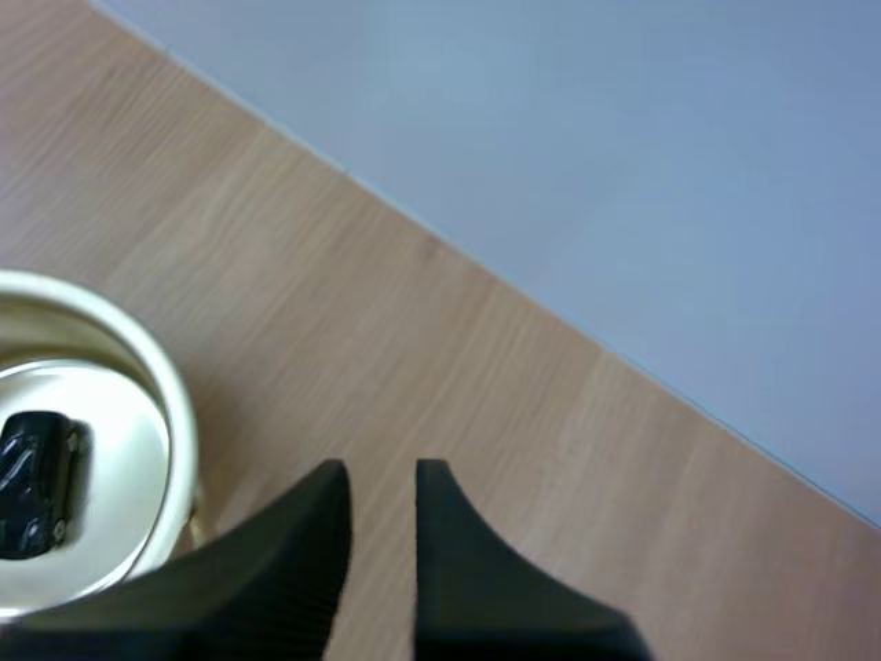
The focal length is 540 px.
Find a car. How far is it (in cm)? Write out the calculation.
Pixel: (33, 482)
Edge pixels: (41, 412), (41, 554)
Apparent size = 554 - 412 = 142 px
Real size ≈ 6.4 cm
Distance from the camera = focal length × real size / apparent size = 540 × 6.4 / 142 = 24.3 cm
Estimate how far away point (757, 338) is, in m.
0.27
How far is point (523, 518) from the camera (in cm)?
30.9
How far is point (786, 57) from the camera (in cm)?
16.0
